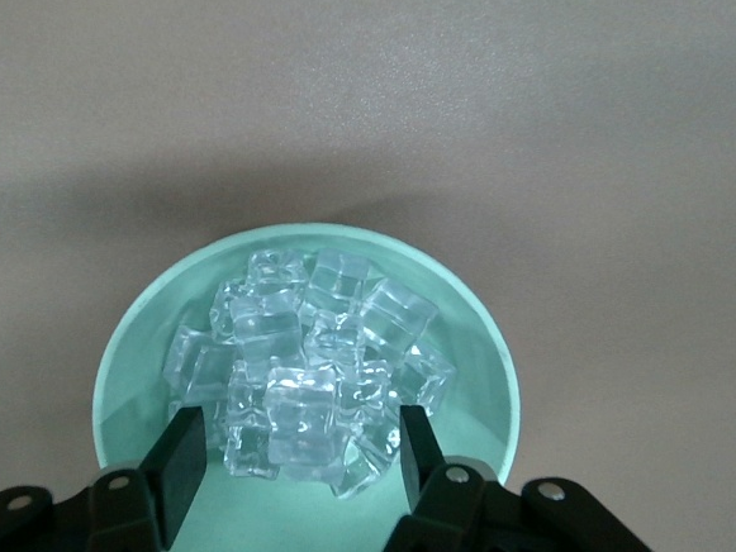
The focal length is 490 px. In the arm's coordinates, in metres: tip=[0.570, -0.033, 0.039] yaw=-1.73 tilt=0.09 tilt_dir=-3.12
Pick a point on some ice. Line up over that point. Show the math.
Ice: pixel (310, 348)
Spot straight below the gripper: (303, 401)
Offset right in the picture ≈ 0.003 m
Offset up in the picture ≈ 0.021 m
Picture right, in the arm's axes = (cos(yaw), sin(yaw)) = (cos(-1.73), sin(-1.73)) = (-0.159, -0.987)
Picture up, in the arm's axes = (-sin(yaw), cos(yaw)) = (0.987, -0.159)
Move = offset right × picture right + offset up × picture up = 0.003 × (-0.159, -0.987) + 0.021 × (0.987, -0.159) = (0.020, -0.006) m
New position = tip + move = (0.570, -0.033) + (0.020, -0.006) = (0.590, -0.039) m
Distance to move = √(0.020² + (-0.006)²) = 0.021 m
Lined up before the move (within 0.02 m)? 0.021 ≥ 0.02, so no
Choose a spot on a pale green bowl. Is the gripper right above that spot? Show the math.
Pale green bowl: pixel (129, 361)
Spot straight below the gripper: (303, 401)
Offset right in the picture ≈ -0.055 m
Offset up in the picture ≈ 0.025 m
Picture right, in the arm's axes = (cos(yaw), sin(yaw)) = (cos(-1.73), sin(-1.73)) = (-0.159, -0.987)
Picture up, in the arm's axes = (-sin(yaw), cos(yaw)) = (0.987, -0.159)
Move = offset right × picture right + offset up × picture up = -0.055 × (-0.159, -0.987) + 0.025 × (0.987, -0.159) = (0.033, 0.050) m
New position = tip + move = (0.570, -0.033) + (0.033, 0.050) = (0.603, 0.017) m
Distance to move = √(0.033² + 0.050²) = 0.060 m
Lined up (within 0.02 m)? 0.060 ≥ 0.02, so no
